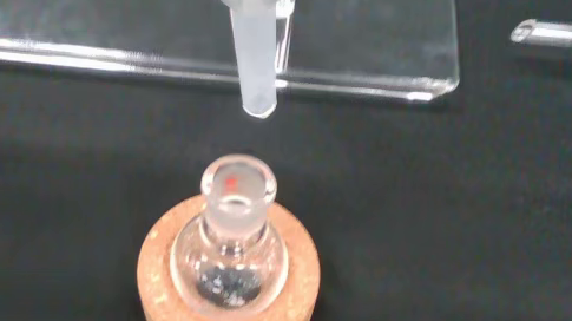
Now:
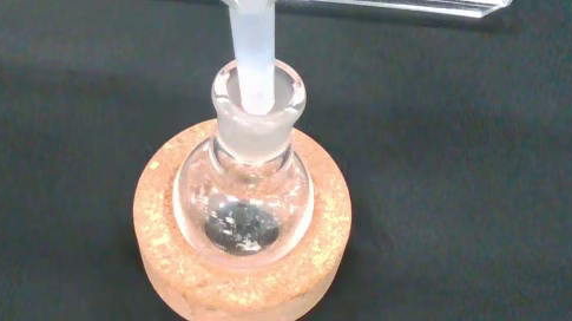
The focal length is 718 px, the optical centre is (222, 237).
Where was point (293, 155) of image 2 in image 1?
[269, 228]
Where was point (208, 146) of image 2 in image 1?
[199, 221]
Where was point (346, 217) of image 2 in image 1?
[315, 277]
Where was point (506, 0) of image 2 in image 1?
[452, 84]
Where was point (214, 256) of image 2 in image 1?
[205, 311]
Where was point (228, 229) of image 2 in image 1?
[216, 289]
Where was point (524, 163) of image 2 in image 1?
[467, 225]
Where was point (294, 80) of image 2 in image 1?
[266, 178]
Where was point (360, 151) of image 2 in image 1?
[328, 217]
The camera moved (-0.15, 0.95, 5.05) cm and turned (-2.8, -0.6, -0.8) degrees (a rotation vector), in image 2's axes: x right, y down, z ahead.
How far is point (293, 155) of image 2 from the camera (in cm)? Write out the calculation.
In image 1: (269, 228)
Lens distortion: small
Without the rotation = (269, 228) rotated by (2.8, 0.6, 0.8) degrees = (277, 194)
Disparity in y = 194 - 155 = 39 px
Pixels from centre = 194 - 237 = -43 px
Depth = (focal length * move down - pixels from centre * move ahead) / disparity = (718 * 0.95 - (-43) * 5.05) / 39 = (682.1 - (-217.15)) / 39 = 899.25 / 39 = 23.1 cm
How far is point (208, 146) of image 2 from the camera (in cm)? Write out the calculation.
In image 1: (199, 221)
Lens distortion: small
Without the rotation = (199, 221) rotated by (2.8, 0.6, 0.8) degrees = (207, 186)
Disparity in y = 186 - 146 = 40 px
Pixels from centre = 186 - 237 = -51 px
Depth = (focal length * move down - pixels from centre * move ahead) / disparity = (718 * 0.95 - (-51) * 5.05) / 40 = (682.1 - (-257.55)) / 40 = 939.65 / 40 = 23.5 cm
